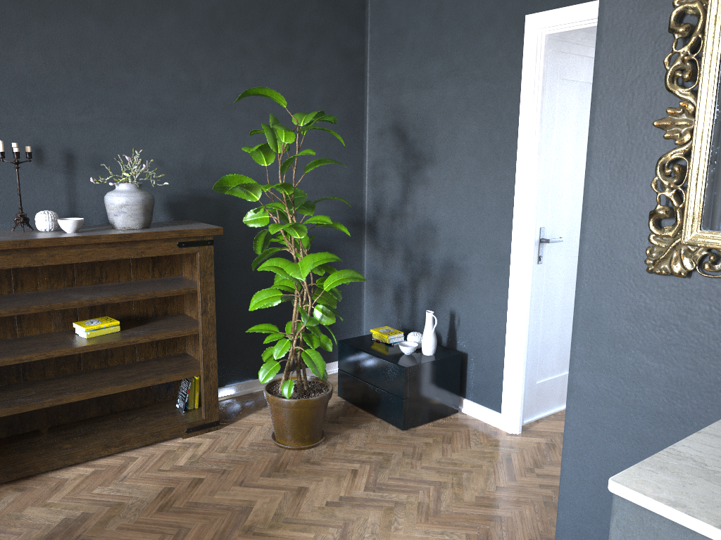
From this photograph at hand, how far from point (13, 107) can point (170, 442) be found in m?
1.90

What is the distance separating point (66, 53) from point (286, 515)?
2520mm

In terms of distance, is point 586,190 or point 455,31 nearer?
point 586,190

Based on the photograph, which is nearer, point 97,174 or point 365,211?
point 97,174

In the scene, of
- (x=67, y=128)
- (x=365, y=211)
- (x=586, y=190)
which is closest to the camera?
(x=586, y=190)

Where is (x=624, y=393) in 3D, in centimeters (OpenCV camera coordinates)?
(75, 32, 178)

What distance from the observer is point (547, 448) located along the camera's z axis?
340 centimetres

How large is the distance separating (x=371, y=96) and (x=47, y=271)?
92.7 inches

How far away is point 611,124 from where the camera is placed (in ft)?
5.66

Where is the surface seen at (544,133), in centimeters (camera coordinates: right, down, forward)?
(101, -80, 341)

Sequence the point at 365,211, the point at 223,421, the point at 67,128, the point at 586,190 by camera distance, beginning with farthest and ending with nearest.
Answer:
the point at 365,211, the point at 223,421, the point at 67,128, the point at 586,190

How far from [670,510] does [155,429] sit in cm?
287

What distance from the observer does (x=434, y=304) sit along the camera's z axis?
403cm

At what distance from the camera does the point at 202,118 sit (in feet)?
12.0

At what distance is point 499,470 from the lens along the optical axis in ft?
10.4

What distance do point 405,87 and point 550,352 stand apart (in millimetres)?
1910

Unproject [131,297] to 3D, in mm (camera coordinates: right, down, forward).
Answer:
(-1170, 91, 3187)

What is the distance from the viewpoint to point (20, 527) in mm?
2624

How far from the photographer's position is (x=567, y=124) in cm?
353

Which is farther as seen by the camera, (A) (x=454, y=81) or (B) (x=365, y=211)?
(B) (x=365, y=211)

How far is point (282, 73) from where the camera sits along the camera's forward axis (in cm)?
393

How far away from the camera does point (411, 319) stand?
4.23 meters

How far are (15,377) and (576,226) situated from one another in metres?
3.23
